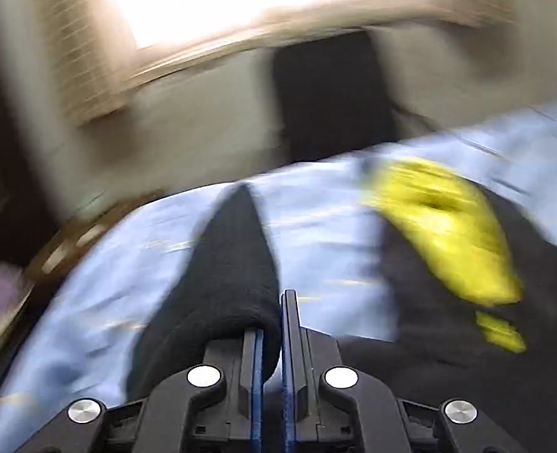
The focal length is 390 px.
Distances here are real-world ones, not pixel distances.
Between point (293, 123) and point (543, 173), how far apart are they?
939 mm

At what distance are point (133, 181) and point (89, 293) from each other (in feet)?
3.662

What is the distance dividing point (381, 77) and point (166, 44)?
2.507ft

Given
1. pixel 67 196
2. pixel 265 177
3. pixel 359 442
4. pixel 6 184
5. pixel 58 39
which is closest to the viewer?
pixel 359 442

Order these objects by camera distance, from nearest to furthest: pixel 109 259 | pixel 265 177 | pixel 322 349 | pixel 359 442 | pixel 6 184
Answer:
pixel 359 442, pixel 322 349, pixel 109 259, pixel 265 177, pixel 6 184

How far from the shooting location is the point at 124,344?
0.370 meters

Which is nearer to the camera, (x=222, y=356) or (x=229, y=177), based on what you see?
(x=222, y=356)

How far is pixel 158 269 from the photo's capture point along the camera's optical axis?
48.0cm

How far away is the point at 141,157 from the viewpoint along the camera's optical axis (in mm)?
1421

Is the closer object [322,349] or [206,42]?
[322,349]

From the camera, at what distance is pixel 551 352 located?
0.218m

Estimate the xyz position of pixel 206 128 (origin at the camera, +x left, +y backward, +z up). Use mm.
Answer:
(263, -1360, 353)

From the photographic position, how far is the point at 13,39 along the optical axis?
1.159 meters

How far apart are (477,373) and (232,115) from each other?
4.075ft

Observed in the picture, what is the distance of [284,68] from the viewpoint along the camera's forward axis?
1203 millimetres

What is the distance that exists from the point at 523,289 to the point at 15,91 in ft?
5.740

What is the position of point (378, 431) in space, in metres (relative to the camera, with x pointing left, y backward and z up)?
(-0.019, -0.064, -0.039)

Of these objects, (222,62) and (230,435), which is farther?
(222,62)

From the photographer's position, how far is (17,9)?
1093 mm

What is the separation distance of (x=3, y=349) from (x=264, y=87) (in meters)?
1.309

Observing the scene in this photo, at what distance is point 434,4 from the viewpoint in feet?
3.420

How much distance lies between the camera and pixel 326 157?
4.204 ft

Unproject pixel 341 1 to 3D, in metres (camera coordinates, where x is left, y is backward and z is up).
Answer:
(-0.214, -1.124, 0.747)
